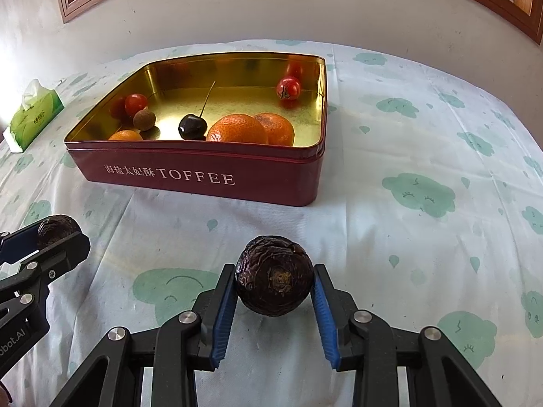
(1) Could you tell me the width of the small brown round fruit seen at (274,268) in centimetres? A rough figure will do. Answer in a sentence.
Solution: Side to side, the width of the small brown round fruit seen at (274,268) is about 4 cm.
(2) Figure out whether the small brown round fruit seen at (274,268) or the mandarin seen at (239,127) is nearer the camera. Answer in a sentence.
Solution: Between the mandarin seen at (239,127) and the small brown round fruit seen at (274,268), the one more in the foreground is the small brown round fruit.
